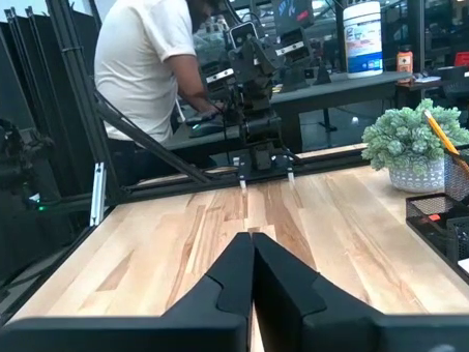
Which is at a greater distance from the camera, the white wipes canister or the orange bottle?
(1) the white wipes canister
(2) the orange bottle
(2)
